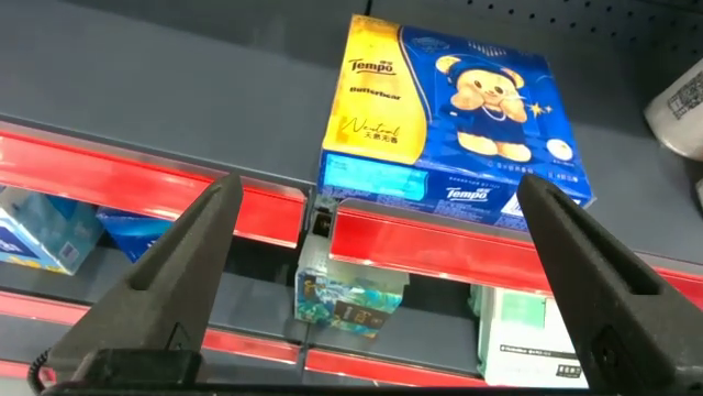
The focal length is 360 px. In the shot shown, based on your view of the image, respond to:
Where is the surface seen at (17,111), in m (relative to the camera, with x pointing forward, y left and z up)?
(0.234, 0.216, 0.056)

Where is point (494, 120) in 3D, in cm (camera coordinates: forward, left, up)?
(22.8, -9.0, 4.9)

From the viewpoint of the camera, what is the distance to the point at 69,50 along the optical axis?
0.903 ft

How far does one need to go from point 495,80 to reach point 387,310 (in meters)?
0.323

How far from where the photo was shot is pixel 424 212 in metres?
0.230

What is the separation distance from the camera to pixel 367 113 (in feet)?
0.689

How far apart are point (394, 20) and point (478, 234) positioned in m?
0.257

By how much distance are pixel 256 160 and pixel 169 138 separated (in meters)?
0.060

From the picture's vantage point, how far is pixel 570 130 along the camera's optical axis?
0.778 ft

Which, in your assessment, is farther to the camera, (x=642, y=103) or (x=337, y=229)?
(x=642, y=103)

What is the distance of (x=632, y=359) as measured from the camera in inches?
2.83

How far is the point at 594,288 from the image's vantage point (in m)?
0.084

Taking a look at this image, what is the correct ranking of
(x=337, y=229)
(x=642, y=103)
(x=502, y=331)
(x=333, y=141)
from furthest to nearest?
(x=502, y=331), (x=642, y=103), (x=337, y=229), (x=333, y=141)

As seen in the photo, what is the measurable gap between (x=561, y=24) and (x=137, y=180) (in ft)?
1.511

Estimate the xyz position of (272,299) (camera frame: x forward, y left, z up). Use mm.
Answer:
(605, 132, -169)

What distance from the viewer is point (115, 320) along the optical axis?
0.070 metres

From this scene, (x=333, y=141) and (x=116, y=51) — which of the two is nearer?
(x=333, y=141)

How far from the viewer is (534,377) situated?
57.0 centimetres

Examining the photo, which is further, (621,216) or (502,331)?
(502,331)

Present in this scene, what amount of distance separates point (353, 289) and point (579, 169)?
0.291 meters

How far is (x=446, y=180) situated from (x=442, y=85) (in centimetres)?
7.0

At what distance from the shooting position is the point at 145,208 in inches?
9.49

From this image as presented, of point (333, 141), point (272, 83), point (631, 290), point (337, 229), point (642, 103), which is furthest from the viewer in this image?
point (642, 103)
